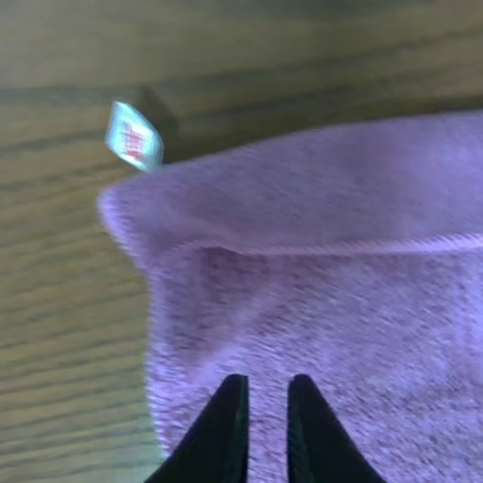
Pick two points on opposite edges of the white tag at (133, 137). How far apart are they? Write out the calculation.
Physical span ≈ 1.7 cm
Opposite edges: (117, 154), (149, 122)
Apparent span = √((149 − 117)² + (154 − 122)²) = 45 px
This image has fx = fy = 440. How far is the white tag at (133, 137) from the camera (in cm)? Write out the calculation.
Distance = focal length × physical span ÷ apparent span = 440 × 1.7 ÷ 45 = 16.6 cm
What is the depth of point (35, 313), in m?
0.160
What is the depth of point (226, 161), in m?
0.140
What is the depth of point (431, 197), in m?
0.145
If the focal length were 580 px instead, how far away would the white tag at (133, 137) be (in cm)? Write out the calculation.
Distance = focal length × physical span ÷ apparent span = 580 × 1.7 ÷ 45 = 21.9 cm
